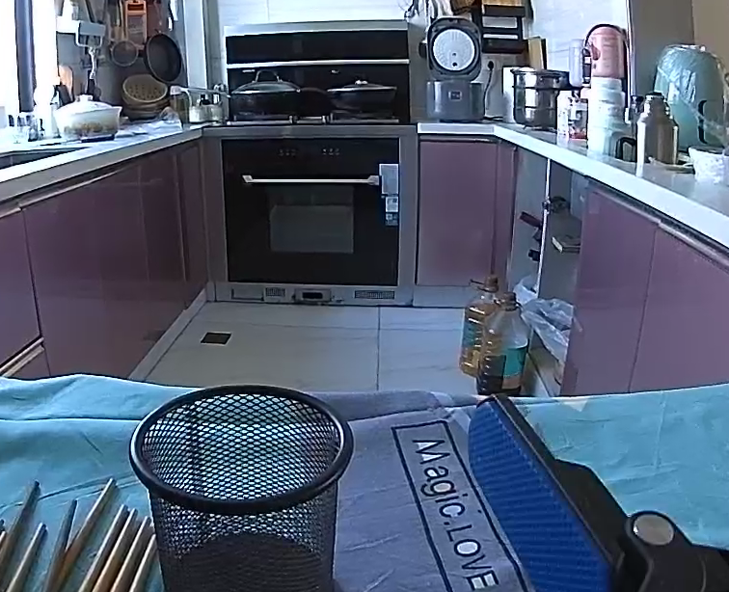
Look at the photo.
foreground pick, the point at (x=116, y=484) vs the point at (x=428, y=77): point at (x=116, y=484)
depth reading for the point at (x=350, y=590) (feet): 0.9
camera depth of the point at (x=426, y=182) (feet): 8.1
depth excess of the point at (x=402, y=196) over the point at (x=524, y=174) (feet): 1.3
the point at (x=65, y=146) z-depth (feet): 5.7
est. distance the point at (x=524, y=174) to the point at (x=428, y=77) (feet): 3.0
